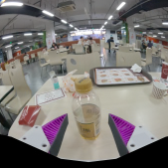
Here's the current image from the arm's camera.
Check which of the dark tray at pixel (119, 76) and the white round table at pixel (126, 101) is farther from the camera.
the dark tray
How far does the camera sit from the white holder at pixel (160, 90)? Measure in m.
0.281 metres
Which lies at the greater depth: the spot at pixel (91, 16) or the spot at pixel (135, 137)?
the spot at pixel (91, 16)
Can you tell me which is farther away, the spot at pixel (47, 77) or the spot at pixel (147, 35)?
the spot at pixel (147, 35)
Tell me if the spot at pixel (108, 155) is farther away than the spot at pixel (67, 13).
no
